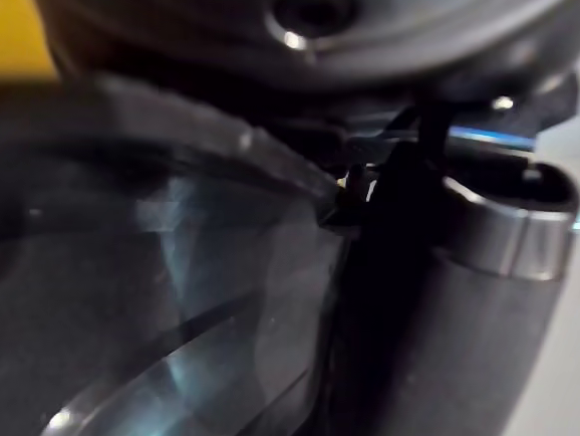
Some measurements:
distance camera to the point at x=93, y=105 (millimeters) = 45
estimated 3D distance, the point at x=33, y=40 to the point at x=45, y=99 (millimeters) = 121
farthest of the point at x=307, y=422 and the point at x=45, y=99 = point at x=307, y=422
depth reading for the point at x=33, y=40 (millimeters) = 128
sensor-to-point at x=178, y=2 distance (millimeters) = 39
